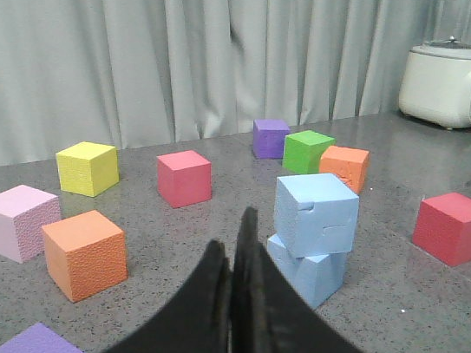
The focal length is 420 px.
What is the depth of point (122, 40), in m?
0.736
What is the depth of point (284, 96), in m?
0.981
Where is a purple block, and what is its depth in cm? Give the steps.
Pixel: (271, 132)
Edges: (271, 119), (271, 158)
Size in pixels = 158 - 119 = 39 px
True size: about 7.8 cm
Distance from the camera = focal length * true size / size in pixels = 420 * 7.8 / 39 = 84.0 cm
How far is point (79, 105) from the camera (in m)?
0.757
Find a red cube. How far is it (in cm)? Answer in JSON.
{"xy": [456, 225], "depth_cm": 48.4}
